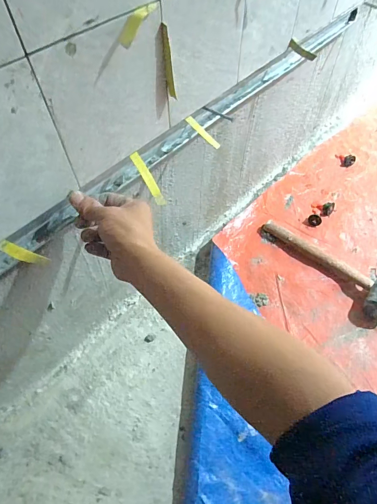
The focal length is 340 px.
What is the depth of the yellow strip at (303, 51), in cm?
58.6
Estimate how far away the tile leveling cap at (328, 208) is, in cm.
87.1
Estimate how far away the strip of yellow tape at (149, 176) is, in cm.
43.4
